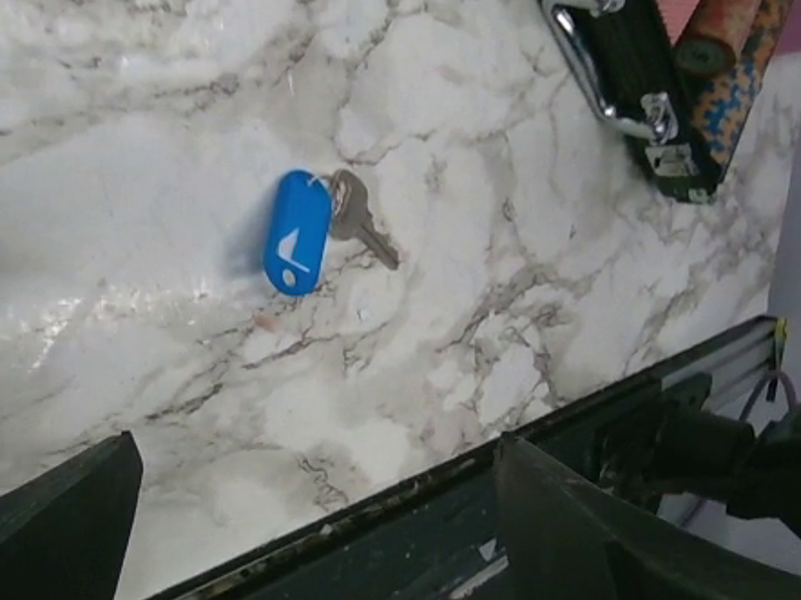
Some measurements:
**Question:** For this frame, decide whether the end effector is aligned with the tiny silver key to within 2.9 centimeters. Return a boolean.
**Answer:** false

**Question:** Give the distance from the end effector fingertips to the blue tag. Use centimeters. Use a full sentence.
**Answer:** The Euclidean distance from the gripper fingertips to the blue tag is 12 centimeters.

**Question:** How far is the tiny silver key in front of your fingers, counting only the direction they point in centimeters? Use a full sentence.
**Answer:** The along-axis distance from the fingertips to the tiny silver key works out to 14 centimeters.

